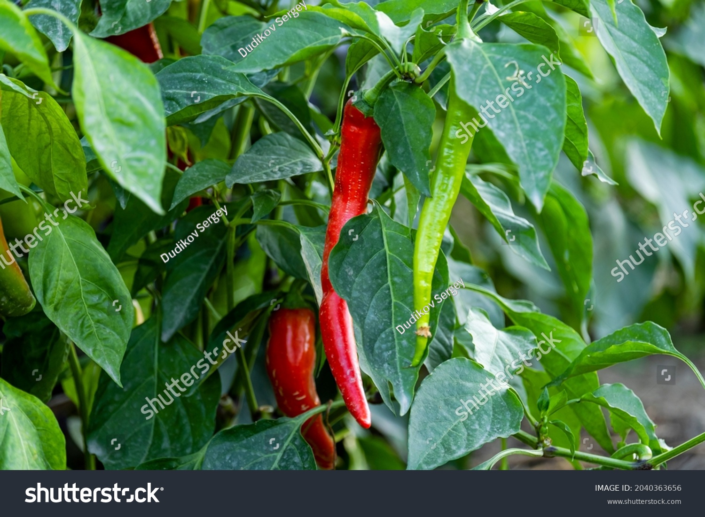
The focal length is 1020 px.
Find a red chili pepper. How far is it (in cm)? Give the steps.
Location: (341, 212)
Edges: (349, 102), (352, 415)
Size in pixels = sqrt((352 - 349)^2 + (415 - 102)^2) = 313 px
True size: about 14.9 cm
Depth = focal length * true size / size in pixels = 1020 * 14.9 / 313 = 48.6 cm
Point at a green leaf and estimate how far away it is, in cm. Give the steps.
Location: (383, 298)
Edges: (374, 205), (402, 412)
Size in pixels = sqrt((402 - 374)^2 + (412 - 205)^2) = 209 px
True size: about 9.5 cm
Depth = focal length * true size / size in pixels = 1020 * 9.5 / 209 = 46.4 cm
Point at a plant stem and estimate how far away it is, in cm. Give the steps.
Location: (231, 307)
Edges: (228, 227), (254, 421)
Size in pixels = sqrt((254 - 228)^2 + (421 - 227)^2) = 196 px
True size: about 11.8 cm
Depth = focal length * true size / size in pixels = 1020 * 11.8 / 196 = 61.4 cm
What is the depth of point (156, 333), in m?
0.592
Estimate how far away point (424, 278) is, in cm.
44.6
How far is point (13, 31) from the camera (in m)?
0.384
